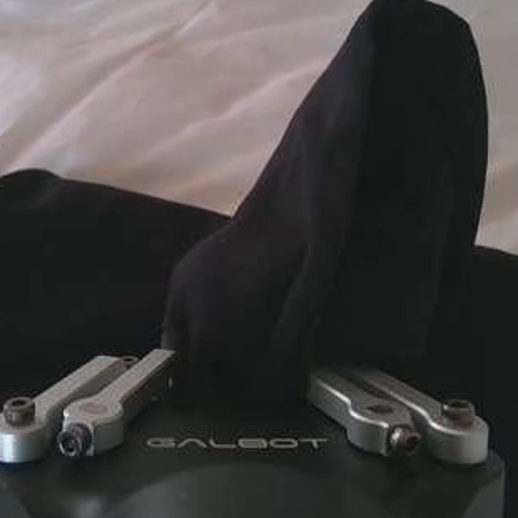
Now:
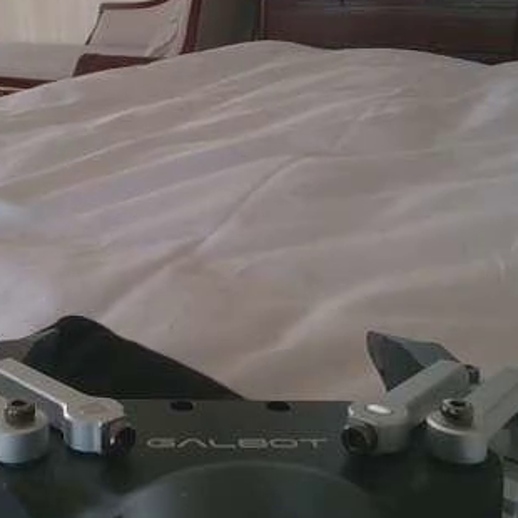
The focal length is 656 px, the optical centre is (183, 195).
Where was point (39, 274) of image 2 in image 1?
[36, 63]
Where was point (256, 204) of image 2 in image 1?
out of view
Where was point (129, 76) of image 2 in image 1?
out of view
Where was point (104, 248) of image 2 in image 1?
[94, 36]
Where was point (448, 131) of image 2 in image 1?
out of view
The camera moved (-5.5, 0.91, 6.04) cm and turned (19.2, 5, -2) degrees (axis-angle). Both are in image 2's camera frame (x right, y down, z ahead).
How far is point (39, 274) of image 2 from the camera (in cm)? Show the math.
Same point in image 1: (36, 63)
Lens distortion: small
Without the rotation = (36, 63) rotated by (-19.2, -5, 2) degrees = (-23, 279)
Shift in x = -23 - 39 = -62 px
Pixels from centre = -23 - 183 = -206 px
Depth = (focal length × move right - pixels from centre × move ahead) / shift = (656 × (-5.5) - (-206) × 6.04) / (-62) = (-3608 - (-1244.24)) / (-62) = -2363.76 / (-62) = 38.1 cm
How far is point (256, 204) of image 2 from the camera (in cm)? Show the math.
Same point in image 1: out of view, so can't triangulate
Depth ≈ 48.6 cm
